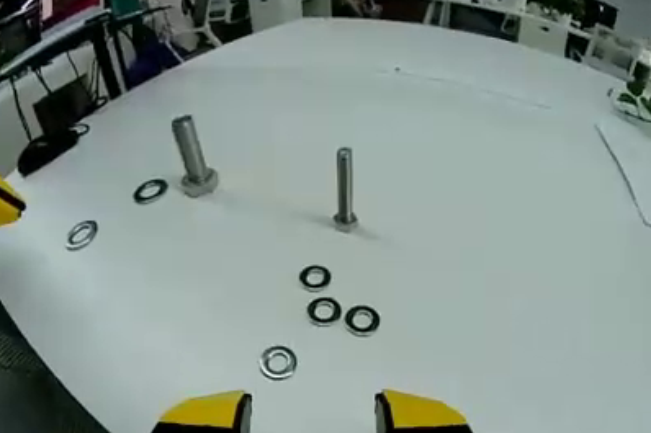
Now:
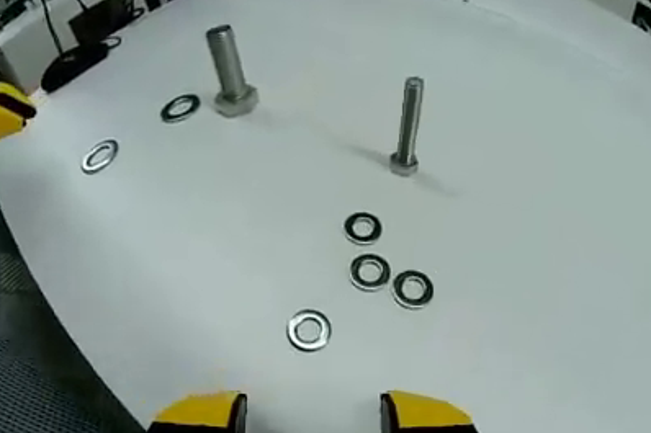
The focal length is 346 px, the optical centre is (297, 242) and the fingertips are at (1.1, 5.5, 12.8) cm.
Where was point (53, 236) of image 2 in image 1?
[42, 305]
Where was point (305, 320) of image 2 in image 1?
[274, 355]
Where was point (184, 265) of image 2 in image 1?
[164, 321]
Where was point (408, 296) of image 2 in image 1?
[358, 326]
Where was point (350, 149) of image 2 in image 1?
[299, 216]
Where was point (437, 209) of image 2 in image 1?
[380, 256]
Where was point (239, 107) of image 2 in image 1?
[202, 187]
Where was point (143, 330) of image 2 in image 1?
[131, 376]
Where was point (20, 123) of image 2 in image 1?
[16, 214]
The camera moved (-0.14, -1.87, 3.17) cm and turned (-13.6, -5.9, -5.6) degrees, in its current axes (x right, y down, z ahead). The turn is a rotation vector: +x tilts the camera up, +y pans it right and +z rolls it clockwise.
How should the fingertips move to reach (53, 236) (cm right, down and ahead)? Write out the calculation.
Same point in image 1: (42, 305)
Lens distortion: too large to triangulate
Depth by eye ≈ 20.5 cm
Right of the camera ≈ -17.8 cm
Down from the camera ≈ -0.5 cm
Offset = (right, down, depth) − fingertips = (-17.8, -0.5, 20.5) − (1.1, 5.5, 12.8) = (-18.9, -6.0, 7.7) cm
Between the fingers? no
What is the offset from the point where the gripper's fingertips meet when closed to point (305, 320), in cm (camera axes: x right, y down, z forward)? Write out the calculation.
Same point in image 1: (274, 355)
Lens distortion: too large to triangulate
Depth by eye ≈ 15.4 cm
Right of the camera = (x − centre x) × depth ÷ focal length = (305 − 297) × 15.4 ÷ 346 = 0.4 cm
Down from the camera = (y − centre y) × depth ÷ focal length = (320 − 242) × 15.4 ÷ 346 = 3.5 cm
Offset = (right, down, depth) − fingertips = (0.4, 3.5, 15.4) − (1.1, 5.5, 12.8) = (-0.7, -2.0, 2.6) cm
Between the fingers? no
